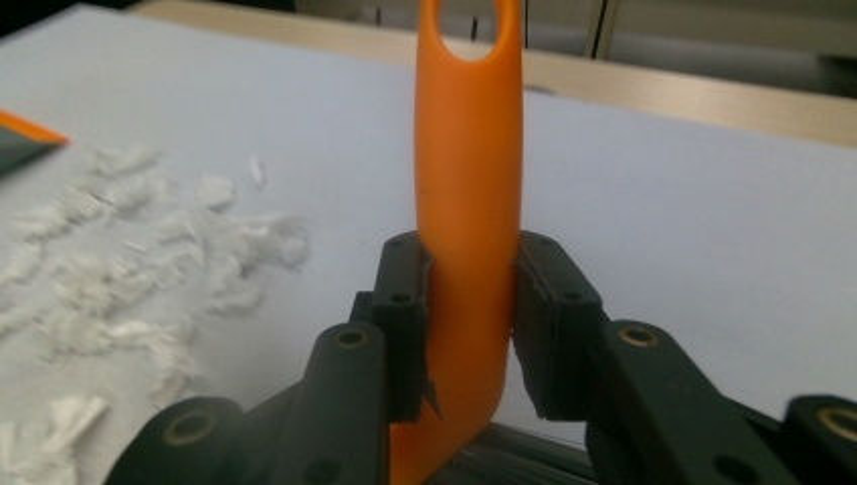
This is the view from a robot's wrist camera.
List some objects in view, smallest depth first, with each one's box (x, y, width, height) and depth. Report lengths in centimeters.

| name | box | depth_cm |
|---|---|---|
| orange and grey object | [390, 0, 133, 485] | 10.0 |
| crumpled white paper piece | [0, 394, 109, 91] | 17.4 |
| crumpled white paper piece | [105, 319, 95, 89] | 20.3 |
| crumpled white paper piece | [38, 307, 73, 53] | 21.3 |
| crumpled white paper piece | [208, 255, 55, 56] | 22.2 |
| crumpled white paper piece | [53, 253, 103, 64] | 22.7 |
| crumpled white paper piece | [150, 240, 56, 49] | 23.8 |
| crumpled white paper piece | [194, 210, 115, 61] | 24.4 |
| crumpled white paper piece | [156, 210, 38, 35] | 26.1 |
| crumpled white paper piece | [12, 202, 57, 38] | 27.0 |
| crumpled white paper piece | [61, 186, 44, 38] | 27.7 |
| crumpled white paper piece | [196, 176, 40, 34] | 27.8 |
| crumpled white paper piece | [93, 172, 81, 42] | 28.1 |
| crumpled white paper piece | [249, 158, 18, 30] | 29.2 |
| crumpled white paper piece | [87, 143, 73, 33] | 31.2 |

